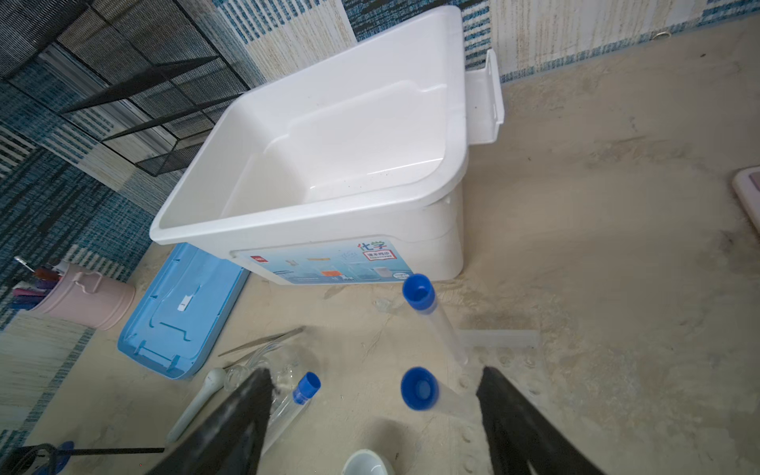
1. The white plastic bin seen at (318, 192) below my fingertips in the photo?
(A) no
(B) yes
(A) no
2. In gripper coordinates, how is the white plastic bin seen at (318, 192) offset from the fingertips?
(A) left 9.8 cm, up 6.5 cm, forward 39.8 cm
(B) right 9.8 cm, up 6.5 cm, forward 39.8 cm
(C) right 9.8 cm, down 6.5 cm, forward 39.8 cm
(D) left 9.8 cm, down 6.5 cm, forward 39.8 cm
(D) left 9.8 cm, down 6.5 cm, forward 39.8 cm
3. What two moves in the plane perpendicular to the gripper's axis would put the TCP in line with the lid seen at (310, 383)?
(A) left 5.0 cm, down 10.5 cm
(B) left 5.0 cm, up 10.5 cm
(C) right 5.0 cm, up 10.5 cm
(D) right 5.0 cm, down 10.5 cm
(A) left 5.0 cm, down 10.5 cm
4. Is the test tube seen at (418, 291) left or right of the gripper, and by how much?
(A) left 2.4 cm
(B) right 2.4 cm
(B) right 2.4 cm
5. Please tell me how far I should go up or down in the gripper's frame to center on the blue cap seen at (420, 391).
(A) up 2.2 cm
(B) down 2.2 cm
(B) down 2.2 cm
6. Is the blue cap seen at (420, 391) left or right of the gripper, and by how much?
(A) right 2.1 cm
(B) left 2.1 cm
(A) right 2.1 cm
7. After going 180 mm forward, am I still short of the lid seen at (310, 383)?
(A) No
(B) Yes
(A) No
